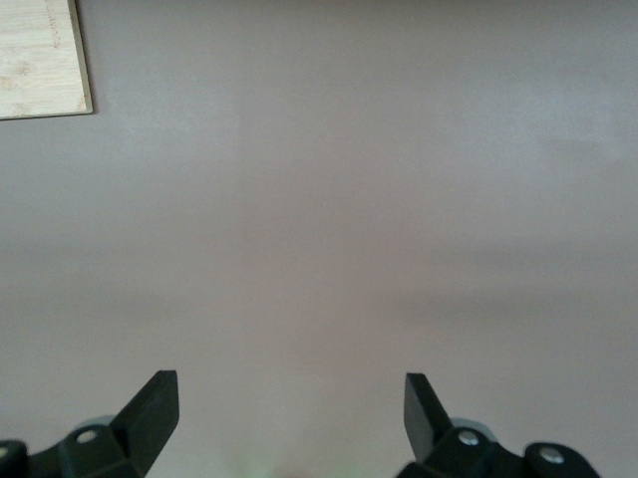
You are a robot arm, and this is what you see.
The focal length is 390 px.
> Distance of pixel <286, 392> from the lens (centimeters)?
Around 65.6cm.
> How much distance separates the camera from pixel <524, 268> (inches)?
It's 23.6in away.
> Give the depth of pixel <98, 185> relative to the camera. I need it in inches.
It's roughly 23.3in from the lens.
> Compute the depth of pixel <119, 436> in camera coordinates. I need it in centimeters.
Pixel <119, 436> sits about 11.5cm away.
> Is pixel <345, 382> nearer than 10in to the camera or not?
no
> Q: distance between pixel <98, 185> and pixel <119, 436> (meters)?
roughly 0.574m
